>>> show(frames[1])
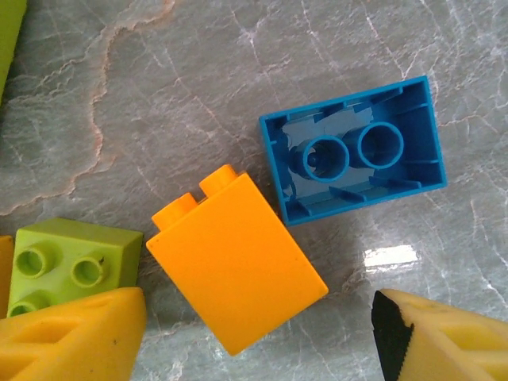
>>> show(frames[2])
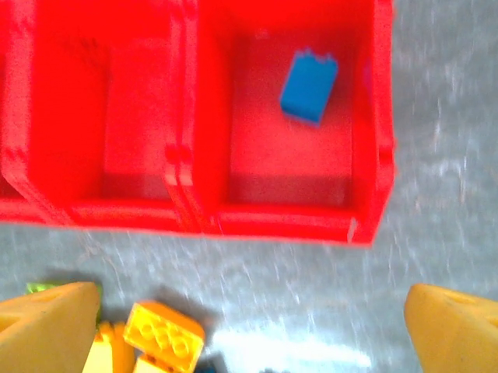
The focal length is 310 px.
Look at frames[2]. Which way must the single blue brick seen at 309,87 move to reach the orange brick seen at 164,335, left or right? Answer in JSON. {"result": "left"}
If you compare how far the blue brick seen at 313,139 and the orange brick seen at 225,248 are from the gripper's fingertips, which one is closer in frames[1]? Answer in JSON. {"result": "orange brick"}
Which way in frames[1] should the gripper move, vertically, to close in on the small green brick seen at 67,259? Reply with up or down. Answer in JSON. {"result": "up"}
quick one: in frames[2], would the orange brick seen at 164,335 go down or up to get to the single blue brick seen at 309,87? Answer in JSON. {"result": "up"}
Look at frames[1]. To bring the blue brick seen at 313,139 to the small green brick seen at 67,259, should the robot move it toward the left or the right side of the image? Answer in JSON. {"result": "left"}
